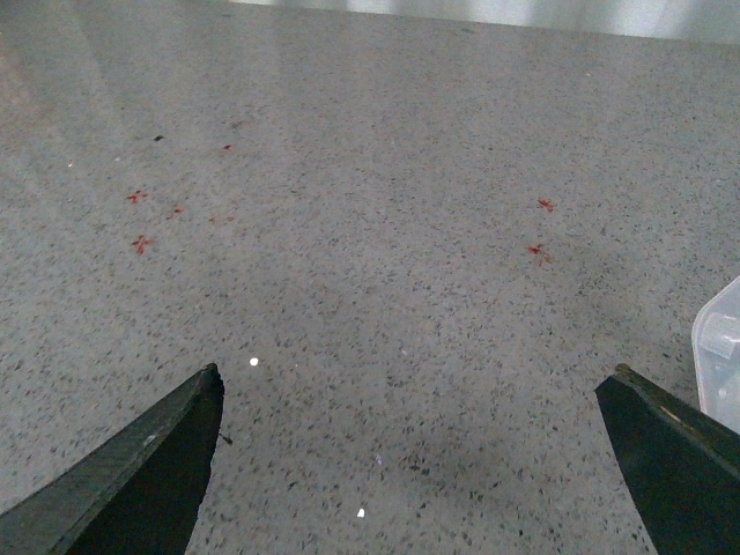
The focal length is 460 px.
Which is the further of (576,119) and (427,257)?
(576,119)

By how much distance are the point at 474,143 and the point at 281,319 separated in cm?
21.6

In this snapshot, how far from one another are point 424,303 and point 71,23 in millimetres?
607

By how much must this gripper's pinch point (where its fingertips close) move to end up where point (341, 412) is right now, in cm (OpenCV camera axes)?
(-2.2, 4.1, 12.3)

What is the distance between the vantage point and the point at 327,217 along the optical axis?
1.038 feet

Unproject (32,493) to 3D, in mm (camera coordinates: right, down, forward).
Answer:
(-150, 93, 204)

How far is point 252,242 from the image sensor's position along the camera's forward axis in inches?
11.95

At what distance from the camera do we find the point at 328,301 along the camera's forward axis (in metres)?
0.269

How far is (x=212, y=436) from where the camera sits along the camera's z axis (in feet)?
0.312

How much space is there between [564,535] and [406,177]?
0.806 ft

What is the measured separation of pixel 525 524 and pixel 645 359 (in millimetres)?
110

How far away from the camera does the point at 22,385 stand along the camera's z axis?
9.42 inches

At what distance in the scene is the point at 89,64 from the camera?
1.615 feet

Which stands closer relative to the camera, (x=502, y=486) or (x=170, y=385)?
(x=502, y=486)

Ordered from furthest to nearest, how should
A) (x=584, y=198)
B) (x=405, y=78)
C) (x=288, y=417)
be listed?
(x=405, y=78) → (x=584, y=198) → (x=288, y=417)

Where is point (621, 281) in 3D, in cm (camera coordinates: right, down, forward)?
(14.9, -0.2, 27.1)

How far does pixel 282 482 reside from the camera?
0.204 m

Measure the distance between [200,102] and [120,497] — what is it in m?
0.433

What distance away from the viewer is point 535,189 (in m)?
0.329

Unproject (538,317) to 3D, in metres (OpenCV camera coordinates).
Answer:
(0.094, 0.018, 0.256)

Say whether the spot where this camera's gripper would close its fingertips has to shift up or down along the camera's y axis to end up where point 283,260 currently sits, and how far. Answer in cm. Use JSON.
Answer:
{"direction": "up", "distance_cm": 3.6}

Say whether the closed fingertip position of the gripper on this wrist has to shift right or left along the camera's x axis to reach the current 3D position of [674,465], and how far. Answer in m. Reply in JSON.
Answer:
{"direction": "right", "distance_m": 0.044}

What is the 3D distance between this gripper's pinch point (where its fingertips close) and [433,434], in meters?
0.126

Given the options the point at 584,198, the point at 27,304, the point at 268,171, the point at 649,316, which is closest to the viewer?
the point at 649,316

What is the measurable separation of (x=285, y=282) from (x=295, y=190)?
8.9cm

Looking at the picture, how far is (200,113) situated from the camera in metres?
0.415

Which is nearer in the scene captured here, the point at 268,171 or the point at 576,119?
the point at 268,171
